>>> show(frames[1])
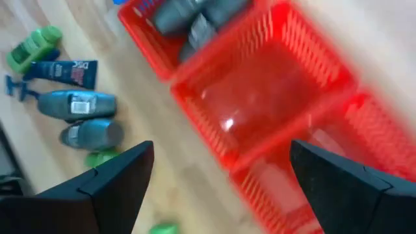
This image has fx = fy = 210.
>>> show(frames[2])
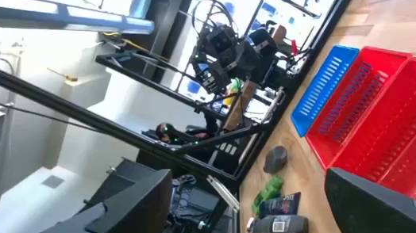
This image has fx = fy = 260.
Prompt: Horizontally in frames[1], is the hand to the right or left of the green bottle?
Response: right

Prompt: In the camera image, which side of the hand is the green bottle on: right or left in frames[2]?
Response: right

